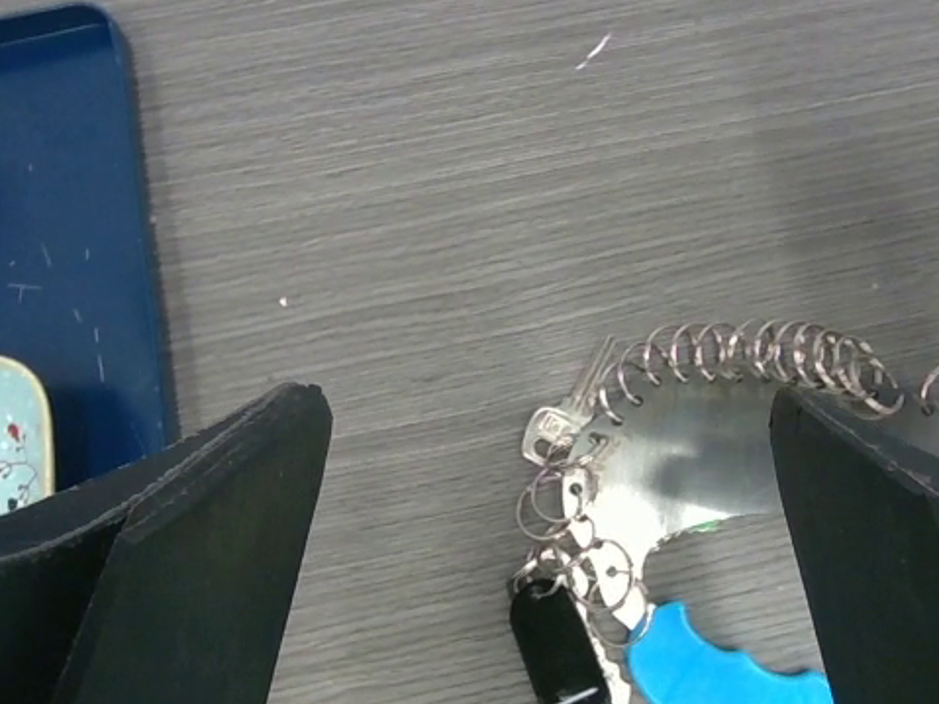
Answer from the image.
If I nudge the blue plastic segment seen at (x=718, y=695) horizontally to increase its separation from the gripper, does it move right or left?
right
A box must be placed so both the blue plastic segment and the black-tagged key seen at (x=553, y=640) are to its left in the image. Which one should it sit just beside, the black-tagged key seen at (x=553, y=640) or the blue plastic segment?
the blue plastic segment
